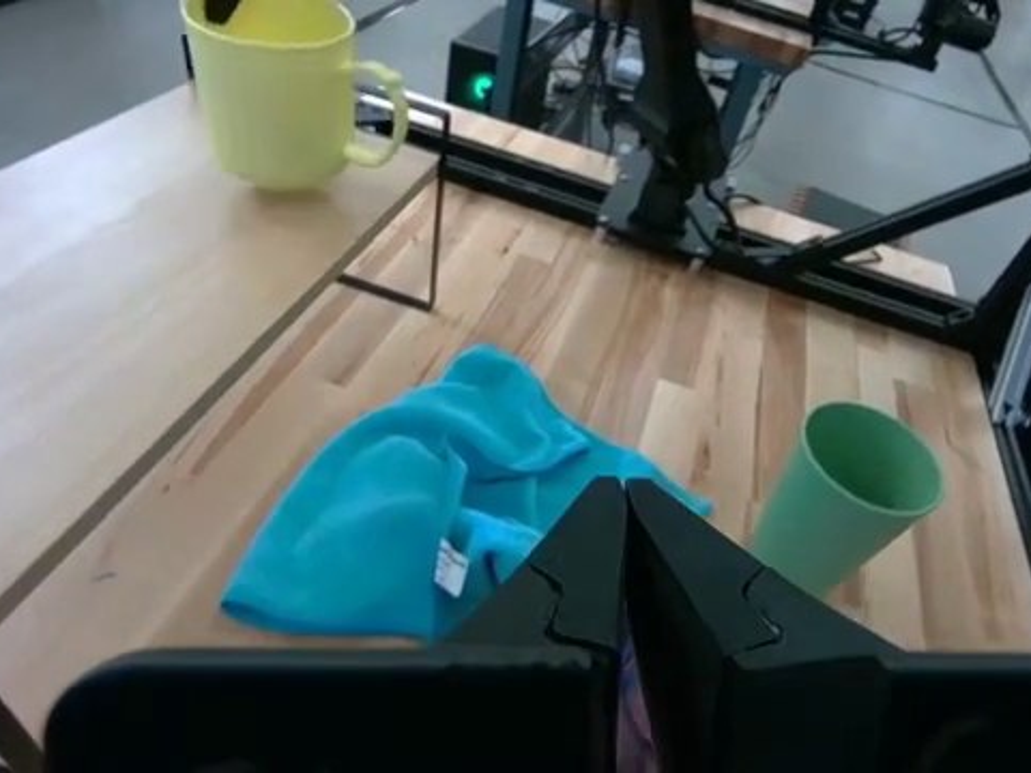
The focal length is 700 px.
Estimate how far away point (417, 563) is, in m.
0.390
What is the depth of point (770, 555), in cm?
46.1
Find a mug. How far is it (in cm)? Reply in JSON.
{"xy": [276, 65], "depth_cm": 36.4}
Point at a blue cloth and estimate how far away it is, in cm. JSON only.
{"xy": [462, 469], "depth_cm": 41.5}
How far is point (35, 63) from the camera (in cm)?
244.1
